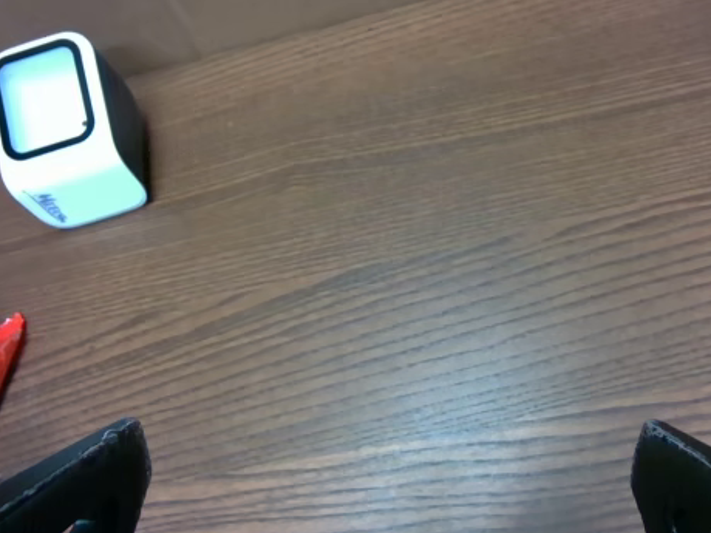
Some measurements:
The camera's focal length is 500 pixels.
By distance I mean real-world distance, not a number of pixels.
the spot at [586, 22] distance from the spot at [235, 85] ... 0.312 meters
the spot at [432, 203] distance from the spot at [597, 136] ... 0.133 meters
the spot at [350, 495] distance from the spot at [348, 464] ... 0.017 meters
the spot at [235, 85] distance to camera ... 0.463 meters
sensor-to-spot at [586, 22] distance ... 0.408 meters
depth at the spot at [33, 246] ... 0.433 meters
